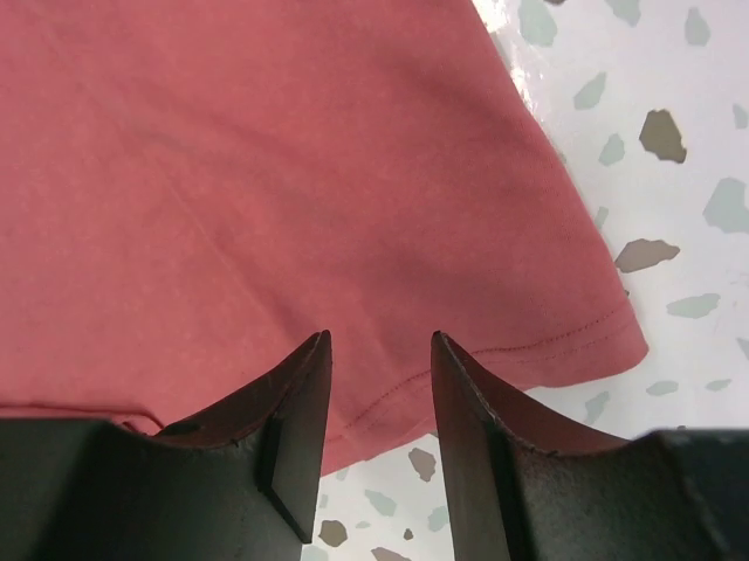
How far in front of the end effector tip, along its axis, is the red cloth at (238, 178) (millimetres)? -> About 60 millimetres.
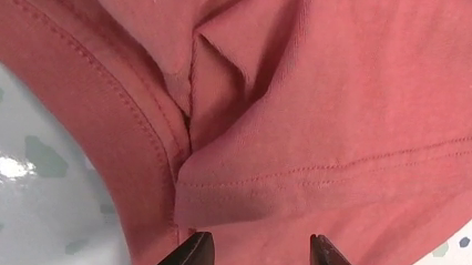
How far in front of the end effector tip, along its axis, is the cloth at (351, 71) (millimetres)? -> About 49 millimetres.
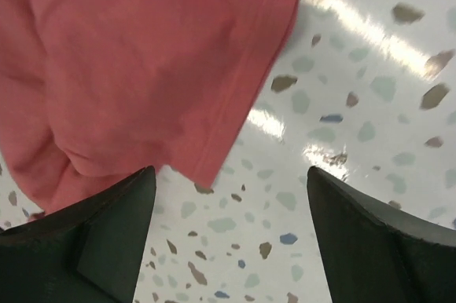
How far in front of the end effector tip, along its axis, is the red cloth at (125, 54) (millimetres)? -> About 87 millimetres.
